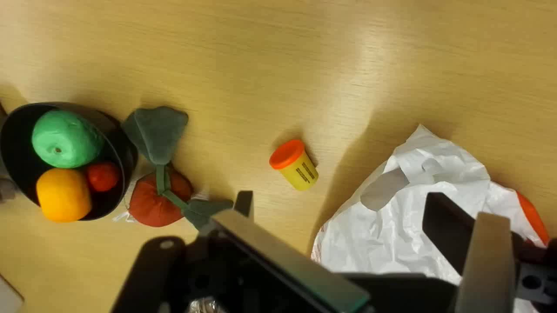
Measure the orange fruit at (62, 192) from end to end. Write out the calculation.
Real span ≈ 7.2 cm
Edge pixels: (59, 168), (67, 222)
Span in the image = sqrt((67 - 59)^2 + (222 - 168)^2) = 55 px
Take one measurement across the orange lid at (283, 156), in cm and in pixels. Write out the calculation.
Real span ≈ 5.0 cm
Edge pixels: (272, 167), (301, 141)
Span in the image = sqrt((301 - 272)^2 + (167 - 141)^2) = 39 px
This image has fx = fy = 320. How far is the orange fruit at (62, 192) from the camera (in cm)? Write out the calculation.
Depth = focal length * real span / span in the image = 320 * 7.2 / 55 = 41.9 cm
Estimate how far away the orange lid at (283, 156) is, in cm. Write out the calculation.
Depth = focal length * real span / span in the image = 320 * 5.0 / 39 = 41.0 cm
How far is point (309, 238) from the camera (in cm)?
49.9
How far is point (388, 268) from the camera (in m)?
0.406
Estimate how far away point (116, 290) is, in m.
0.603
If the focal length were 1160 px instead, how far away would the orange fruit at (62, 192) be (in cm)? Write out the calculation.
Depth = focal length * real span / span in the image = 1160 * 7.2 / 55 = 151.9 cm
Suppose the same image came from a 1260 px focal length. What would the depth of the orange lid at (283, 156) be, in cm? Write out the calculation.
Depth = focal length * real span / span in the image = 1260 * 5.0 / 39 = 161.5 cm
